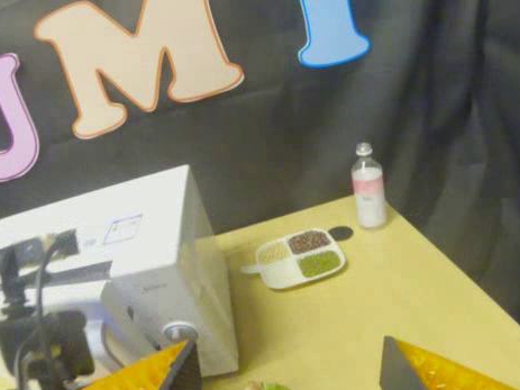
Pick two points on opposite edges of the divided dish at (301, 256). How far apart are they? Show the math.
Physical size ≈ 16.3 cm
Edges: (254, 273), (339, 246)
Apparent size = sqrt((339 - 254)^2 + (273 - 246)^2) = 89 px
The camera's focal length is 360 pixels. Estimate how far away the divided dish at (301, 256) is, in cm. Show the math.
Depth = focal length * physical size / apparent size = 360 * 16.3 / 89 = 65.9 cm
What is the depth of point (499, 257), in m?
0.859
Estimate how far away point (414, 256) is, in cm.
58.5
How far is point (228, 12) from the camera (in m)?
0.579
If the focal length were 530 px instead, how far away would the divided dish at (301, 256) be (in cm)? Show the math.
Depth = focal length * physical size / apparent size = 530 * 16.3 / 89 = 97.1 cm
